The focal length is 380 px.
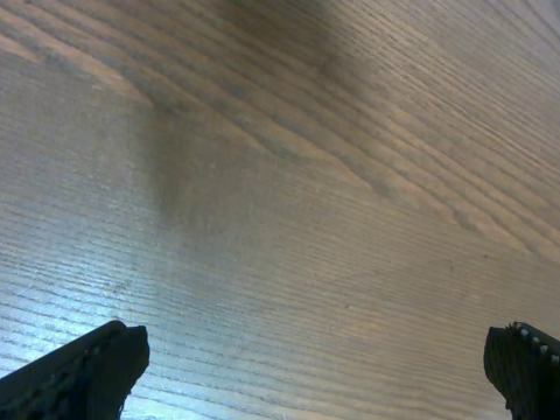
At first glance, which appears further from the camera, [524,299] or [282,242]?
[524,299]

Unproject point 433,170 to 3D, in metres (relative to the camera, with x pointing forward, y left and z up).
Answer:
(0.299, -0.126, 0.032)

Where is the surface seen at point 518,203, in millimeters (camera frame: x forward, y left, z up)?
(328, -220, 6)

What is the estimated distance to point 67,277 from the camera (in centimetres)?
22.8

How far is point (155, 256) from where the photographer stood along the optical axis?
0.24 meters

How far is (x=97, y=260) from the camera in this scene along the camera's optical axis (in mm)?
232

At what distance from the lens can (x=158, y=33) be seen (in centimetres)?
23.8

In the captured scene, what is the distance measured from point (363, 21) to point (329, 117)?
7.9 cm

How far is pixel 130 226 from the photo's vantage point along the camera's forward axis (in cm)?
23.7

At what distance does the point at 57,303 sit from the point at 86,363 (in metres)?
0.17

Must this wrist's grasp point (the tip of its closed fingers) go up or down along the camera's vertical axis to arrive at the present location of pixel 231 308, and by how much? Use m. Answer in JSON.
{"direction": "down", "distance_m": 0.031}

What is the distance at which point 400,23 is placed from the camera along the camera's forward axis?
28.7cm

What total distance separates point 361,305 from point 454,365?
0.11 meters

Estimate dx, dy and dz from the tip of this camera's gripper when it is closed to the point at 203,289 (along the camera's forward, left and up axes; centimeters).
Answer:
(15.5, 5.7, -1.8)

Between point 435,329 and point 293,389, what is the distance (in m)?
0.13

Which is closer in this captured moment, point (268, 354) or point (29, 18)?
point (29, 18)

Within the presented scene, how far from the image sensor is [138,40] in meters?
0.23

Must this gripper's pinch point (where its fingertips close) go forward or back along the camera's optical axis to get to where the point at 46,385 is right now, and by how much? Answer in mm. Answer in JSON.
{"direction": "back", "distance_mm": 24}

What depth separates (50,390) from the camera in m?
0.07

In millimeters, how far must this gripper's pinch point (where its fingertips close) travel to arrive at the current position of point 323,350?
194

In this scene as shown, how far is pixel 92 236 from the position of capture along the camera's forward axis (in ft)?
0.76

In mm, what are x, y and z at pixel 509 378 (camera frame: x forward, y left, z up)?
(88, -57, -42)

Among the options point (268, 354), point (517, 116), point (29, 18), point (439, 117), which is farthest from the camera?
point (517, 116)

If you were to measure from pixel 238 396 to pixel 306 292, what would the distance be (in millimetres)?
82

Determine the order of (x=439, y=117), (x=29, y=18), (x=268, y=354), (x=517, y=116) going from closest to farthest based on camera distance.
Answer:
(x=29, y=18) → (x=268, y=354) → (x=439, y=117) → (x=517, y=116)

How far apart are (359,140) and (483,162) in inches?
4.88
